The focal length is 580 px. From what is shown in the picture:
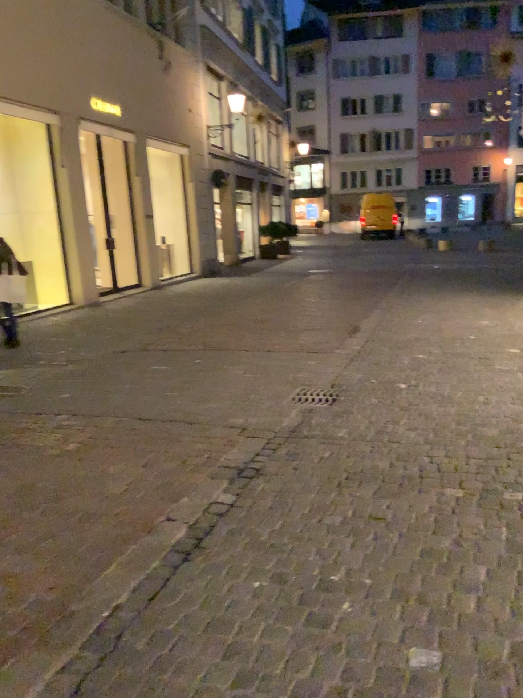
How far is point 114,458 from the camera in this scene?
3.51m

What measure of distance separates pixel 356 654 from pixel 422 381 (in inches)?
125

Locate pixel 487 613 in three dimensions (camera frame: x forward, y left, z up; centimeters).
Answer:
(191, -75, -90)

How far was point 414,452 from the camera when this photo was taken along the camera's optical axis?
3.33 meters

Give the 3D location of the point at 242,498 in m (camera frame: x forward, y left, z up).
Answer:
(2.92, 0.09, -0.80)

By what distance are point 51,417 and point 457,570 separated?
126 inches

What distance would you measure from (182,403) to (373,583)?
270 centimetres

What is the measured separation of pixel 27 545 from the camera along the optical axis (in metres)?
2.57

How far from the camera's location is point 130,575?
90.9 inches

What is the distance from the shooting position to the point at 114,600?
2158mm

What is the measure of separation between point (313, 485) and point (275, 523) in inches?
17.1

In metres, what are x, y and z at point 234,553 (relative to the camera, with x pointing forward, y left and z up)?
(2.41, 0.11, -0.89)

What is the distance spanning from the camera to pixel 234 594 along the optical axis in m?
2.13

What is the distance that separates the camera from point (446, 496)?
2.76 metres

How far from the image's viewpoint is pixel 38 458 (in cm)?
356

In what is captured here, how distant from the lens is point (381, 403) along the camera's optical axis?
168 inches

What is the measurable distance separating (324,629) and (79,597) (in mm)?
943
